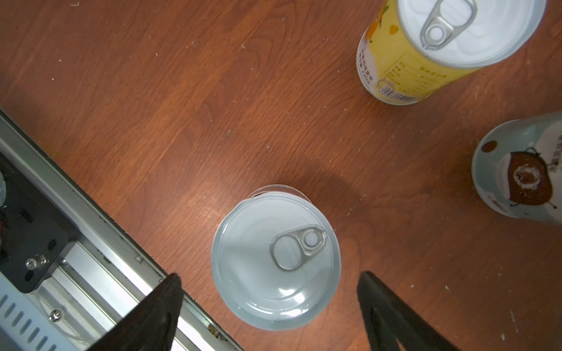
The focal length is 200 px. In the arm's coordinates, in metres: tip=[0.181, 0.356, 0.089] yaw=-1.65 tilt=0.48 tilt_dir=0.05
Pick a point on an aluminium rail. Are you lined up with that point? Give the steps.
Aluminium rail: pixel (100, 231)
Going straight down, the gripper lands at: (269, 263)
Error right in the image ≈ -0.164 m
Error up in the image ≈ -0.002 m
Image right, in the arm's axes = (cos(yaw), sin(yaw)) = (cos(-1.65), sin(-1.65)) = (-0.079, -0.997)
Image up, in the arm's axes = (-sin(yaw), cos(yaw)) = (0.997, -0.079)
Move = error right × image right + error up × image up = -0.164 × (-0.079, -0.997) + (-0.002) × (0.997, -0.079) = (0.011, 0.164) m
New position = tip + move = (0.181, 0.356) + (0.011, 0.164) = (0.192, 0.520) m
Length of the move = √(0.011² + 0.164²) = 0.164 m
Lined up (within 0.02 m)? 0.164 ≥ 0.02, so no
